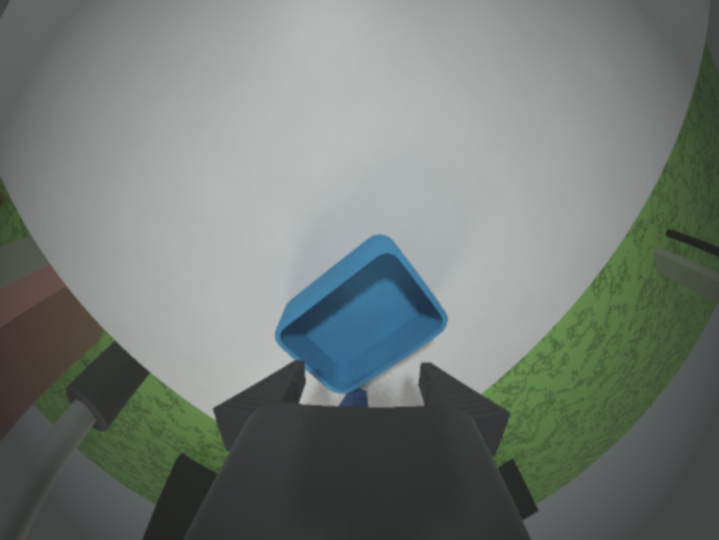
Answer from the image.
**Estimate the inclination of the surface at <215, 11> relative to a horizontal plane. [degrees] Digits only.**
0

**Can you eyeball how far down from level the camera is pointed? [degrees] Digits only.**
71

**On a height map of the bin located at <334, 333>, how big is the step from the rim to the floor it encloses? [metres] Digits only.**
0.03

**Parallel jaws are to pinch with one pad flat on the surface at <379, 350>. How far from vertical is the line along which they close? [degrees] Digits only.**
89

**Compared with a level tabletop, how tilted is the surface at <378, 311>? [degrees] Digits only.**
0

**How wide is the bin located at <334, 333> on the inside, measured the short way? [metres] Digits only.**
0.07

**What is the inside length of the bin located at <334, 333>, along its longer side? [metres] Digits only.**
0.09

